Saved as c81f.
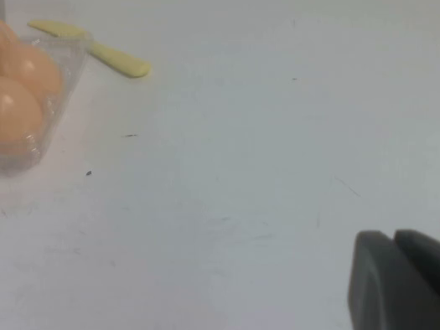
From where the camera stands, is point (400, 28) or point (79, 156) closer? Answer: Point (79, 156)
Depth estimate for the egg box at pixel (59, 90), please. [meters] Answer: 0.383 m
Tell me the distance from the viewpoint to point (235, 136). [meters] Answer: 0.355 m
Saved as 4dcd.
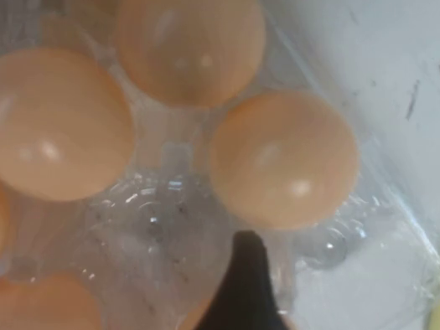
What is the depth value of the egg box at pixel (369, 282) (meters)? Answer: 0.212 m
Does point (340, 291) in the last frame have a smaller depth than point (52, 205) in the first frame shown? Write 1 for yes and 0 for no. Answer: 1
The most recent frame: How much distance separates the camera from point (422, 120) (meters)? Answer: 0.202 m
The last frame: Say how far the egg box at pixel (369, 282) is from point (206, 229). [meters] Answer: 0.077 m
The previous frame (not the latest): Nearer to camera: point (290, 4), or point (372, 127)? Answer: Point (372, 127)
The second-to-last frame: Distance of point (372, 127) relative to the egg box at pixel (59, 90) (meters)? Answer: 0.231 m
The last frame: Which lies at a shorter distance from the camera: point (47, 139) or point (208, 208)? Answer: Point (47, 139)
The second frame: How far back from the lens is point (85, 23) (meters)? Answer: 0.159 m
